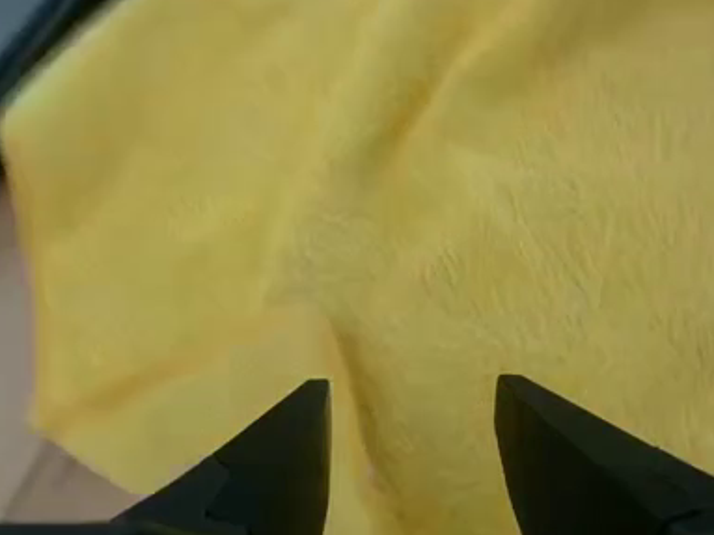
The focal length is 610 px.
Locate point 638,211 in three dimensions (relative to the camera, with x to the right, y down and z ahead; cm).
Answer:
(6.8, -1.3, 14.6)

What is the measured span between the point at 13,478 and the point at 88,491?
2.8 centimetres

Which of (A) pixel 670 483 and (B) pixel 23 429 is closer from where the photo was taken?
(A) pixel 670 483

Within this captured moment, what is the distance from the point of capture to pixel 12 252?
0.219 metres

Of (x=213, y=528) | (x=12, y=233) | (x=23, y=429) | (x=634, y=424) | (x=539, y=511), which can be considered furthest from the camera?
(x=12, y=233)

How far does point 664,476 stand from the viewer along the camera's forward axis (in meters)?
0.066

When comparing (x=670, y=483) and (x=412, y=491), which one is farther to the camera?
(x=412, y=491)

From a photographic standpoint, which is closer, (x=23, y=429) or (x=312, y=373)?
(x=312, y=373)

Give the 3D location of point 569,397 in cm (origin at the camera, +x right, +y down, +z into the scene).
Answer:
(4.8, 2.9, 13.4)

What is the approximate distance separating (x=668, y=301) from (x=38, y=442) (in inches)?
7.02

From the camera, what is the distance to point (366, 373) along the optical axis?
0.476ft

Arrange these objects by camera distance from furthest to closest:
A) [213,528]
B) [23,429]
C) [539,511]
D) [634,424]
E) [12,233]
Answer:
[12,233] > [23,429] > [634,424] > [539,511] > [213,528]

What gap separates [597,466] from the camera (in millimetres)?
69

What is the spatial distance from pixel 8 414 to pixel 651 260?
0.626ft

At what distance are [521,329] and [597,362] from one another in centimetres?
1.8

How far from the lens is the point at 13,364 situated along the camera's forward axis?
7.67 inches

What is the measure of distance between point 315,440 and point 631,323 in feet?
0.283

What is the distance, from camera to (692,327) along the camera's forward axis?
0.436 feet

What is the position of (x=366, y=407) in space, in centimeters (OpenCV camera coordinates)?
(0.2, 3.3, 14.3)

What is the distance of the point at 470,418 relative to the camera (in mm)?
136

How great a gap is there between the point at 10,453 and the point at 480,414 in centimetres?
14.3

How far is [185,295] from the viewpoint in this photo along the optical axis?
6.66 inches

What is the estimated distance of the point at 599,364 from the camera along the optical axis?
135 millimetres
